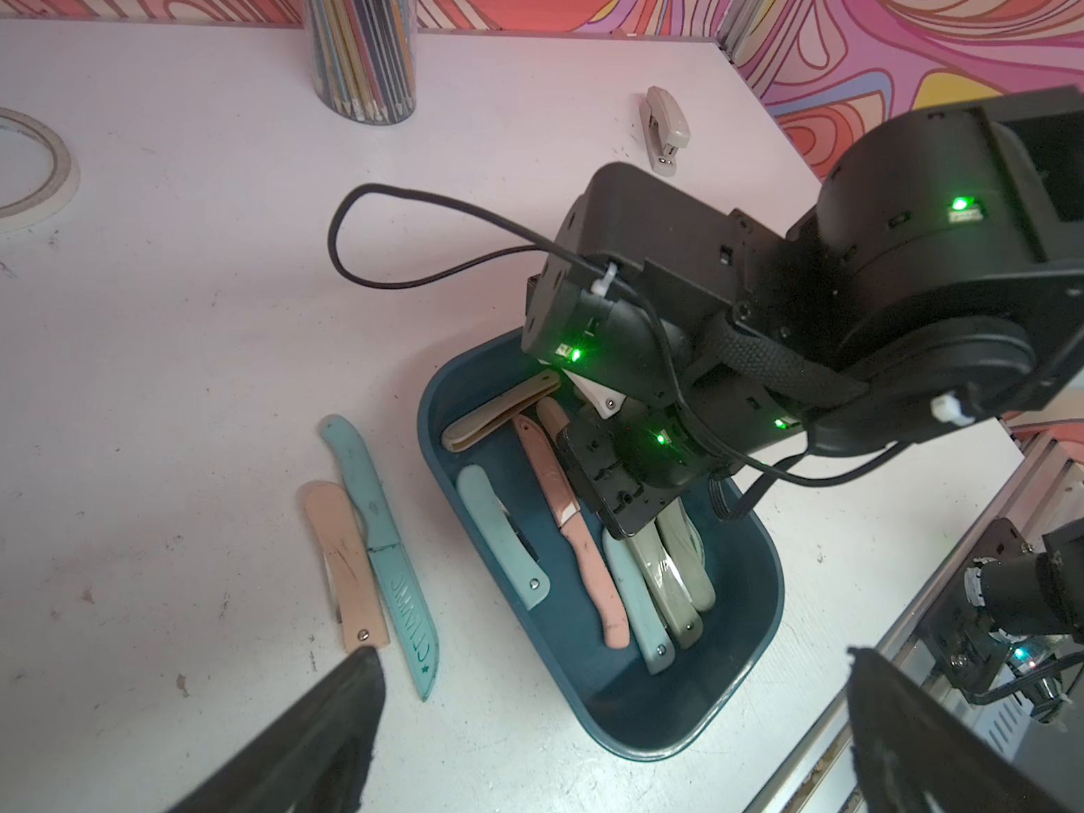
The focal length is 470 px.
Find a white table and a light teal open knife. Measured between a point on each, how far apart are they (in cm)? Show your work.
White table: at (156, 325), depth ≈ 28.8 cm
Light teal open knife: at (380, 533), depth ≈ 27.7 cm
Offset across the image ≈ 18.7 cm
Depth offset = 28.8 − 27.7 = 1.1 cm
Distance = √(offset across the image² + depth offset²) = √(18.7² + 1.1²) = 18.7 cm
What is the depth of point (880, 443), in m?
0.163
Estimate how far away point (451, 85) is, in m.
0.473
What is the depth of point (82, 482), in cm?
24.6
